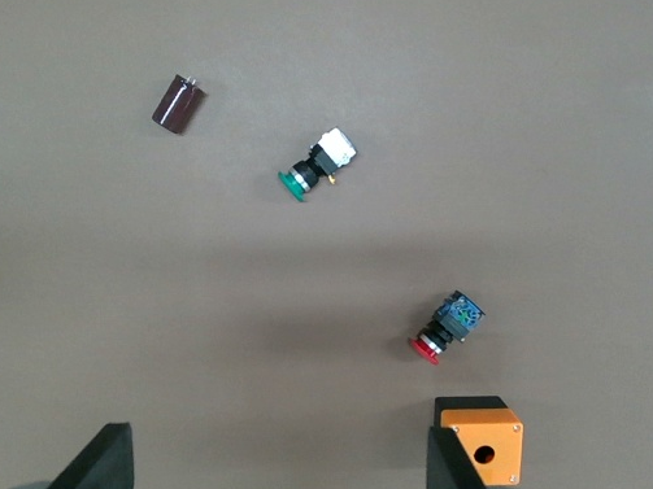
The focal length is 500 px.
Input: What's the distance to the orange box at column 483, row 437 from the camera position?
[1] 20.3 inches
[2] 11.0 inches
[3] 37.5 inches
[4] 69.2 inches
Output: 1
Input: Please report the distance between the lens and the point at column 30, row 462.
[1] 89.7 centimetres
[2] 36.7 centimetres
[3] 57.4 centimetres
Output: 3
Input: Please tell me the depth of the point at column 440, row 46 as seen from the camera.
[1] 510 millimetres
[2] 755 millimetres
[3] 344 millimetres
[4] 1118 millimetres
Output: 1
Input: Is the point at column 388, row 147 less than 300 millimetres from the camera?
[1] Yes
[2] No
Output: 2
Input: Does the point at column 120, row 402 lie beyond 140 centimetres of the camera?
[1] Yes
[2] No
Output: 2
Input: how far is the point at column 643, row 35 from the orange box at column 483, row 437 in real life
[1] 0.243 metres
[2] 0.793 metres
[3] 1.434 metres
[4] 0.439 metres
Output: 4
